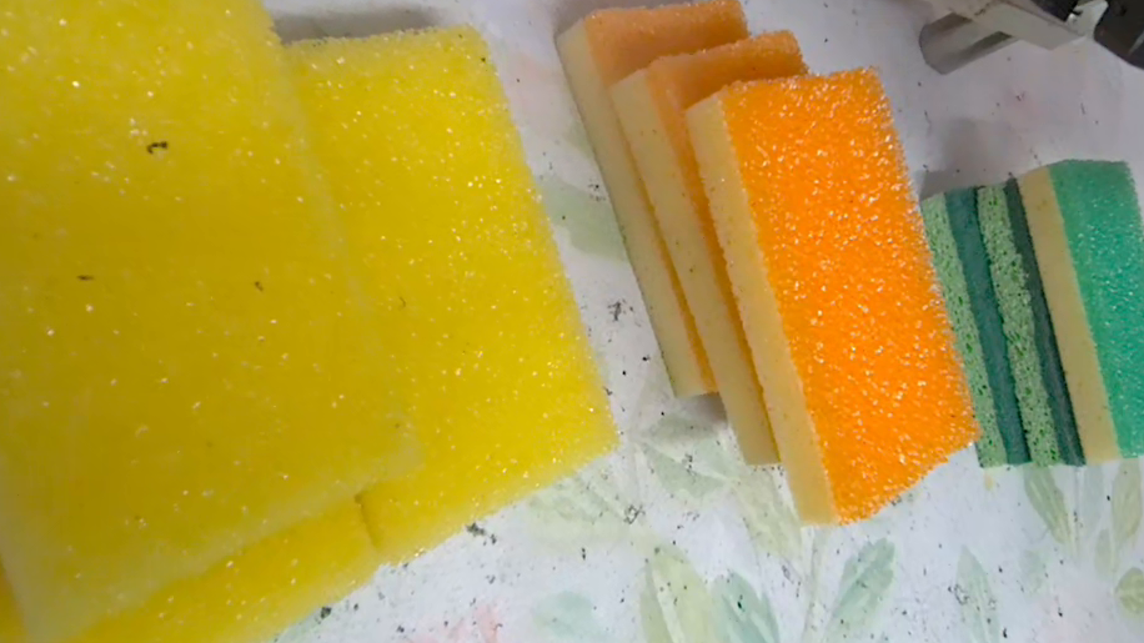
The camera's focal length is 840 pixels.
### If the camera turned toward the orange sponge @ [796, 141] and badly overshot, from which edge of the view would the orange sponge @ [796, 141] leave, left or right?
left

### To wedge a folded napkin into the gap between the green sponge @ [1128, 386] and the orange sponge @ [796, 141], which side of the green sponge @ [1128, 386] should it go against, from the camera's view: right or left?
left

